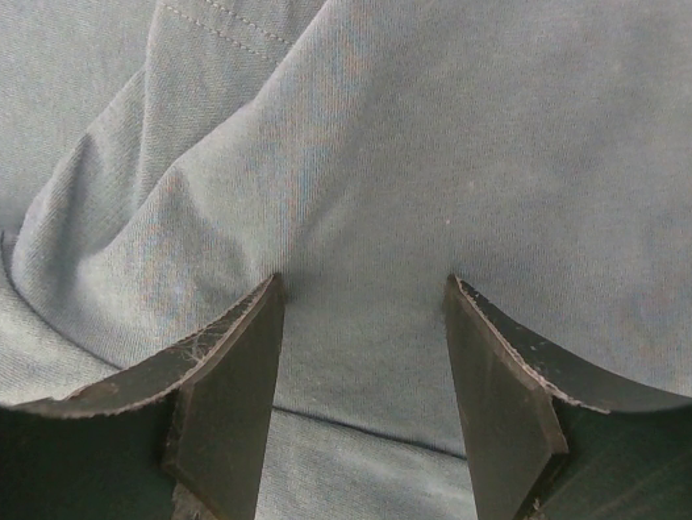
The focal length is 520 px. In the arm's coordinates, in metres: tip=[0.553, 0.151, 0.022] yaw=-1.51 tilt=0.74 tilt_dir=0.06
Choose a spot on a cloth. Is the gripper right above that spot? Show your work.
Cloth: pixel (504, 127)
Going straight down, the gripper lands at: (363, 289)
Error right in the image ≈ 0.040 m
Error up in the image ≈ 0.047 m
Image right, in the arm's axes = (cos(yaw), sin(yaw)) = (cos(-1.51), sin(-1.51)) = (0.061, -0.998)
Image up, in the arm's axes = (-sin(yaw), cos(yaw)) = (0.998, 0.061)
Move = error right × image right + error up × image up = 0.040 × (0.061, -0.998) + 0.047 × (0.998, 0.061) = (0.049, -0.037) m
Goal = tip + move = (0.553, 0.151) + (0.049, -0.037) = (0.602, 0.114) m
Distance to move = √(0.049² + (-0.037)²) = 0.061 m
Lined up (within 0.02 m)? 0.061 ≥ 0.02, so no
